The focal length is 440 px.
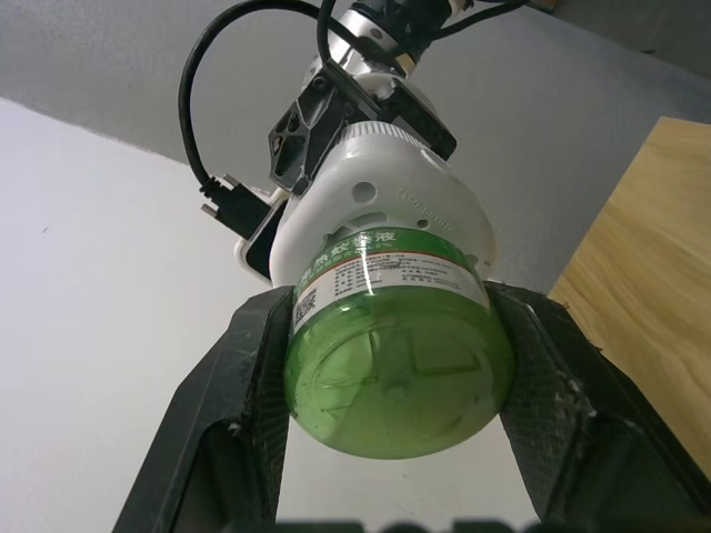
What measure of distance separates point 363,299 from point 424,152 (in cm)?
5.5

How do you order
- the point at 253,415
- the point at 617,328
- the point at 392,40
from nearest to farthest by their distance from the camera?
the point at 253,415 → the point at 392,40 → the point at 617,328

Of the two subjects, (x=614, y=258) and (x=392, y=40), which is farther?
(x=614, y=258)

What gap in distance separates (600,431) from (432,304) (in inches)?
1.15

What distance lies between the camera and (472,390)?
7.5 cm

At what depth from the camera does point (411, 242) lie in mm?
82

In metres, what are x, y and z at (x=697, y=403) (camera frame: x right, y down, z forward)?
(0.260, 0.107, 0.322)

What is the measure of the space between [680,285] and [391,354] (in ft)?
1.392

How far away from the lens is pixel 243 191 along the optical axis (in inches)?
7.32

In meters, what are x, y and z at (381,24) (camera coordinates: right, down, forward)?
(0.017, -0.139, 0.254)

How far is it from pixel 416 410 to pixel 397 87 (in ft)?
0.441

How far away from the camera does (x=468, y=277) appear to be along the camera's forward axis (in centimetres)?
8.0

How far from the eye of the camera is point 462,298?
0.238 feet

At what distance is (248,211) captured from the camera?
0.186 metres

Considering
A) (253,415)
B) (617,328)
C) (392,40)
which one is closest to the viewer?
(253,415)

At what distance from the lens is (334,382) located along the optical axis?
2.85 inches

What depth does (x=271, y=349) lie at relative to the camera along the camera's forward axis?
7.4 cm

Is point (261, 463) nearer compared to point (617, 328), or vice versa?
point (261, 463)

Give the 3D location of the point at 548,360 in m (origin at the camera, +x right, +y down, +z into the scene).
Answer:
(0.030, 0.015, 0.066)

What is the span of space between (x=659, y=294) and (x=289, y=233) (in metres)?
0.421

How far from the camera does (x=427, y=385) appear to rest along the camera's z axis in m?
0.074

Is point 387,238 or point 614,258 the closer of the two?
point 387,238

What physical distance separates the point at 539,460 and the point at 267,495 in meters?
0.044
